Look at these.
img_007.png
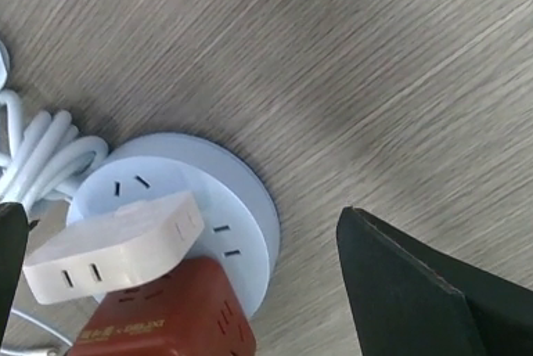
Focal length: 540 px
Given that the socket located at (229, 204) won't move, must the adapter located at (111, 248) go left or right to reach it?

Right

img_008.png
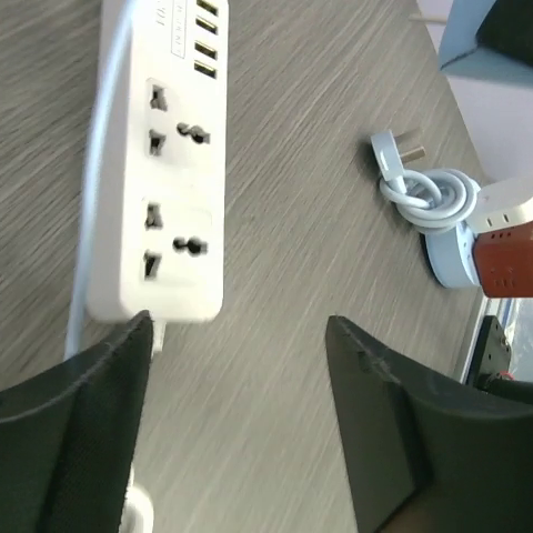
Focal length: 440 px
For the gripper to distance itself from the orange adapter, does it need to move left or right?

Left

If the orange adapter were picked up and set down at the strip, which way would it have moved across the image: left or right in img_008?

Left

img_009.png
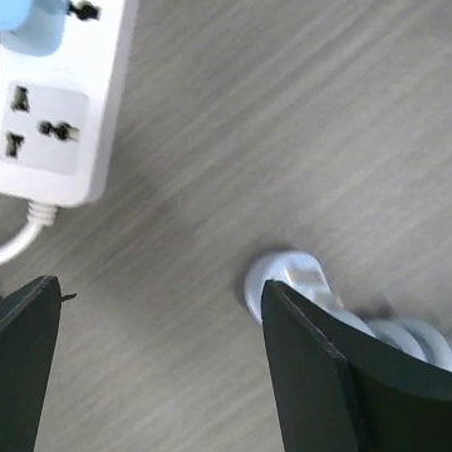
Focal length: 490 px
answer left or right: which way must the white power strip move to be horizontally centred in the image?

Right

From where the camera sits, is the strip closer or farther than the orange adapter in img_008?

Closer

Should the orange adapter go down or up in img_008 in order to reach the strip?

Up

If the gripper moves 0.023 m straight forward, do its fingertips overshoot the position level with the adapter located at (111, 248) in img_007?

Yes

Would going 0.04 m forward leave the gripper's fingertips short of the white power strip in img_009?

Yes

